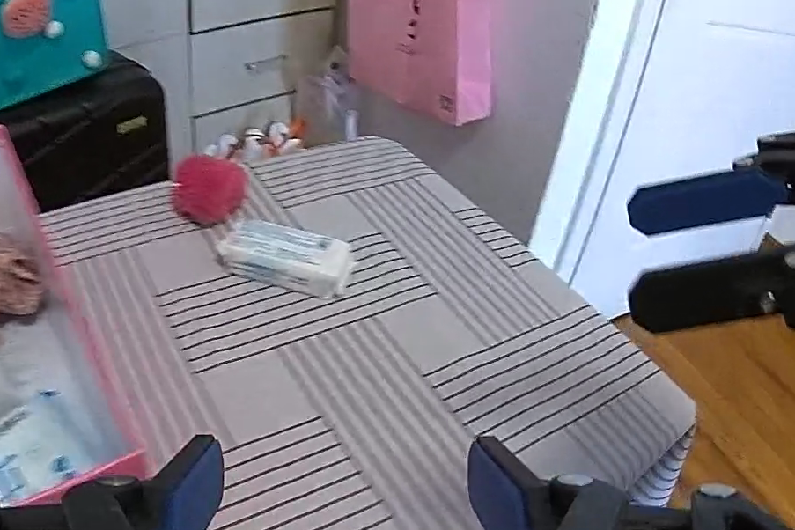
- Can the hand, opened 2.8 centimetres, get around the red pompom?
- No
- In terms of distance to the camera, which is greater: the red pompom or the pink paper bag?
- The pink paper bag
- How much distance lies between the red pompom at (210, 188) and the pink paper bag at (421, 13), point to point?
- 70.3 centimetres
